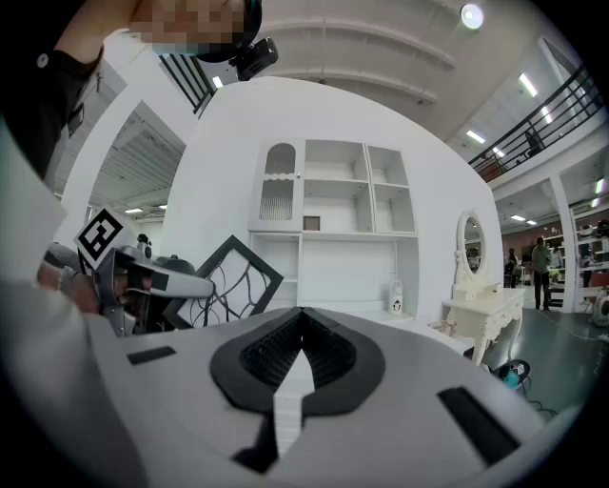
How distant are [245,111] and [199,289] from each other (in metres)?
1.912

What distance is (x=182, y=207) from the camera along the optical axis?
109.0 centimetres

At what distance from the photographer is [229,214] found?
104.2 cm

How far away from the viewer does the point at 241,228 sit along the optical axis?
3.353ft

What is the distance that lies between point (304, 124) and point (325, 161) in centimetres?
50.4

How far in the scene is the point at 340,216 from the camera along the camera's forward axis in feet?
3.308

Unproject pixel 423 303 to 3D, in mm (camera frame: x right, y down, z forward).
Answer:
(961, 509, 901)

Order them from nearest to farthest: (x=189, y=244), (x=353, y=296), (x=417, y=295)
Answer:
(x=417, y=295), (x=353, y=296), (x=189, y=244)

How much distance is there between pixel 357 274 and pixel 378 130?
1401 millimetres

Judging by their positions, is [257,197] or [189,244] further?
[189,244]

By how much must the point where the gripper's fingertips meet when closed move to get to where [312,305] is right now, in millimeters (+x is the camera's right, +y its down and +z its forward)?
(62, 385, 808)

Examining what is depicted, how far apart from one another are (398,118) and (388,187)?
125.0 centimetres

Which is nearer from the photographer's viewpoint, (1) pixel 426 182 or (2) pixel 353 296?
(2) pixel 353 296

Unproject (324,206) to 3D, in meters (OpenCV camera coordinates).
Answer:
(0.150, -0.247, 1.022)

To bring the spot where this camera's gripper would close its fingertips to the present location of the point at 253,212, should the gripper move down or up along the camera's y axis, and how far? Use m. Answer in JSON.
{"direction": "up", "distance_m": 0.210}

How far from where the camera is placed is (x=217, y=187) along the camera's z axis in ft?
3.567

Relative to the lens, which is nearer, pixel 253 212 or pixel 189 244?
pixel 253 212

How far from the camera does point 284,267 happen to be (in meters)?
0.955

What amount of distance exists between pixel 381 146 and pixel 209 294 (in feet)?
3.878

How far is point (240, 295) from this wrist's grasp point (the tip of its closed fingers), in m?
0.129

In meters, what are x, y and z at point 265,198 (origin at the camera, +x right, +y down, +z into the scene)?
(-0.221, -0.234, 0.775)

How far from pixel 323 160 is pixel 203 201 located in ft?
3.511

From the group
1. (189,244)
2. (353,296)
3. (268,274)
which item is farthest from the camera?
(189,244)

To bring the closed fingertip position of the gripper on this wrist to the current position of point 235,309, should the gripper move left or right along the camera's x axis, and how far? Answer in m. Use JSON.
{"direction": "left", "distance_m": 0.093}

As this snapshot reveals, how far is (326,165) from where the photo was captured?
3.500 feet

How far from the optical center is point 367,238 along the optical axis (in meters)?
0.868

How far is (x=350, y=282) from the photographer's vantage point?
3.128 feet
